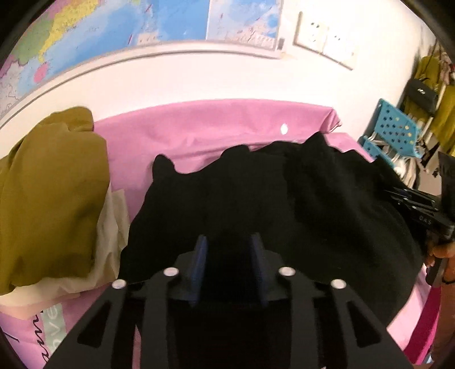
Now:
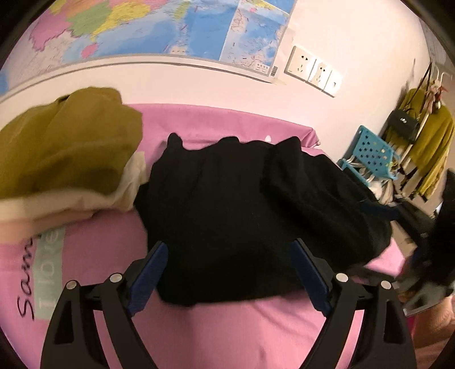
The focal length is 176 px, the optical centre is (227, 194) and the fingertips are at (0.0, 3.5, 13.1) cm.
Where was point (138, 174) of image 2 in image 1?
[117, 233]
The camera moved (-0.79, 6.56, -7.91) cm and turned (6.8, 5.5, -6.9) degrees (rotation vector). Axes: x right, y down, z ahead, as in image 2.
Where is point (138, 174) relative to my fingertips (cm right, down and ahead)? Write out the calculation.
In image 1: (117, 233)
Lens distortion: too large to triangulate
Depth ≈ 20.1 cm
Right of the camera ≈ -11.2 cm
Down from the camera ≈ -2.5 cm
Offset = (right, down, depth) - fingertips = (-11.2, -2.5, 20.1) - (0.0, 3.5, 13.1) = (-11.2, -6.0, 7.0) cm
Between the fingers? no
